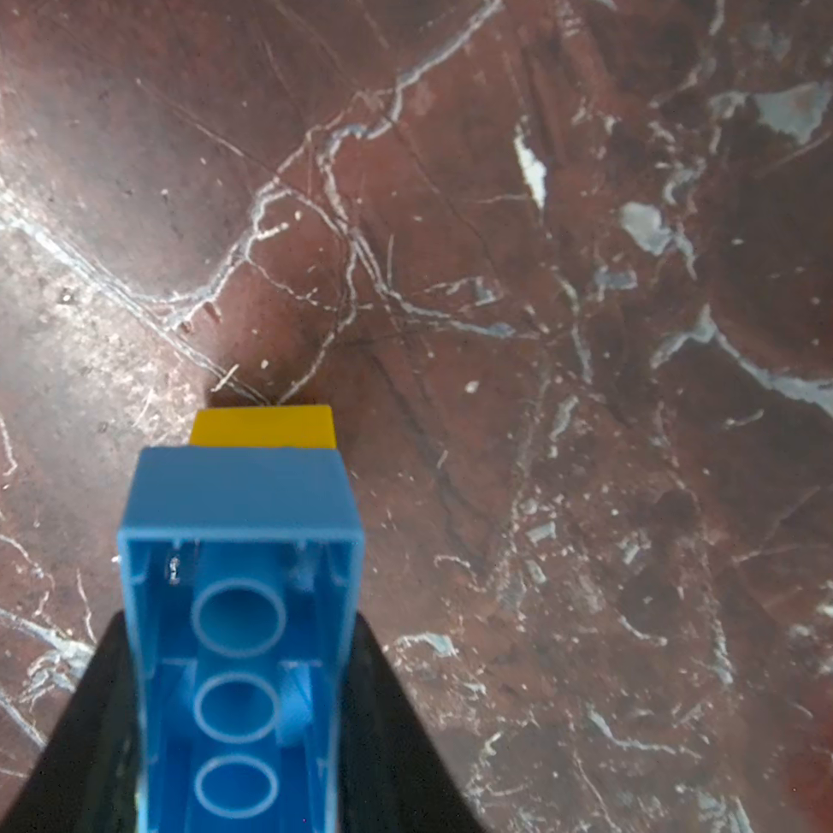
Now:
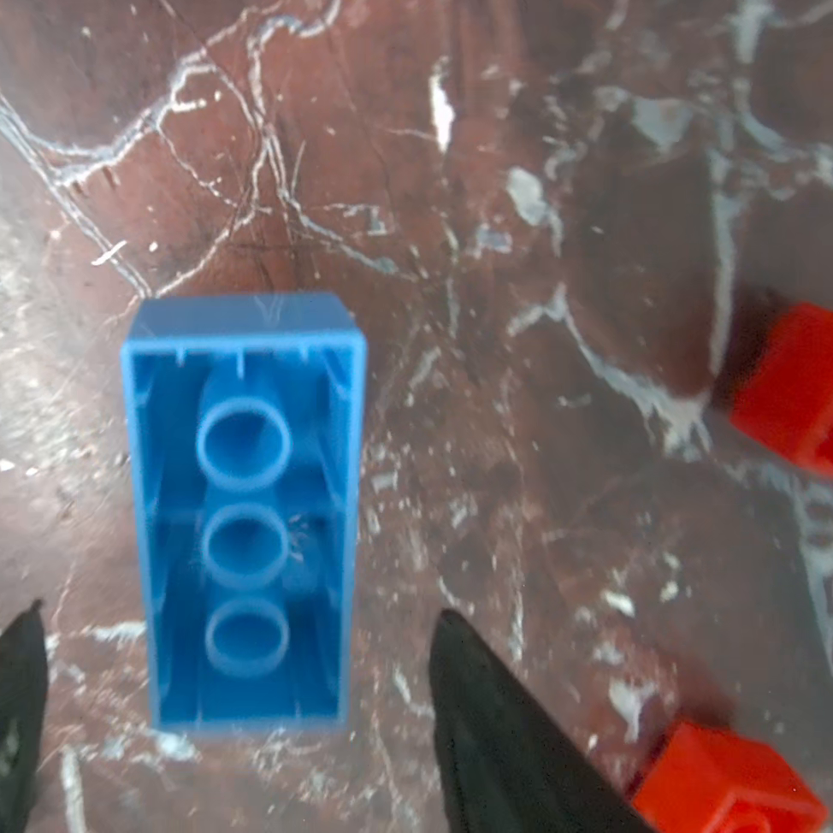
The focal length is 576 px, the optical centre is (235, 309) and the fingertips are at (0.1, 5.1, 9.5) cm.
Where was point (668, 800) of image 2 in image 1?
out of view
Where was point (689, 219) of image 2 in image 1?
out of view
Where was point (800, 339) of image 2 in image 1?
out of view
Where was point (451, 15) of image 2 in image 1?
[524, 74]
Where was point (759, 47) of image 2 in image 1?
out of view
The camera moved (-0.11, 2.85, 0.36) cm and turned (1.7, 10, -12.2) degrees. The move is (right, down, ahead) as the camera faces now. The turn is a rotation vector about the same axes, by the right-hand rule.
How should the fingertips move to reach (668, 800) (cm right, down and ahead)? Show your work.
Match in image 1: out of view, so can't triangulate
Depth by eye ≈ 17.5 cm
Right of the camera ≈ 13.2 cm
Down from the camera ≈ 14.0 cm
From the fingertips = (right, down, depth) − fingertips = (13.2, 14.0, 17.5) − (0.1, 5.1, 9.5) = (13.1, 8.9, 8.0) cm
If I closed now, would that point be between the fingertips? no
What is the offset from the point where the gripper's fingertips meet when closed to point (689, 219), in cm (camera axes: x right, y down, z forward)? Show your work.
Match in image 1: out of view, so can't triangulate
Depth by eye ≈ 13.6 cm
Right of the camera = (x − centre x) × depth / focal length = (689 − 235) × 13.6 / 576 = 10.7 cm
Down from the camera = (y − centre y) × depth / focal length = (219 − 309) × 13.6 / 576 = -2.1 cm
From the fingertips = (right, down, depth) − fingertips = (10.7, -2.1, 13.6) − (0.1, 5.1, 9.5) = (10.6, -7.2, 4.1) cm
If I closed now, would that point be between the fingertips? no
